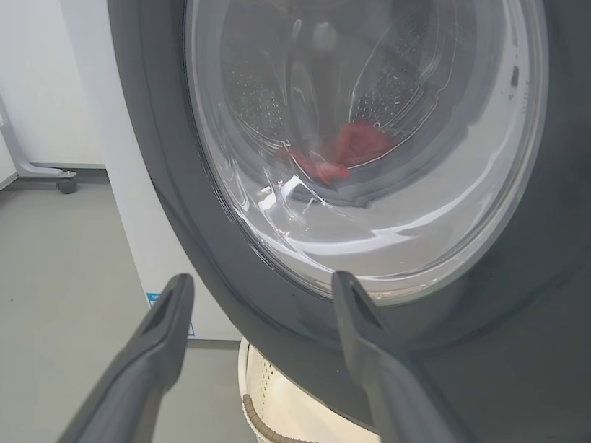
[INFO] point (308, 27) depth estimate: 37.0 cm.
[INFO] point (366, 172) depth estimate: 44.7 cm.
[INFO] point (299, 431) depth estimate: 47.9 cm.
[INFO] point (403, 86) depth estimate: 41.3 cm.
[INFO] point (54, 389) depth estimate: 49.2 cm.
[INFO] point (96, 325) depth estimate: 59.7 cm.
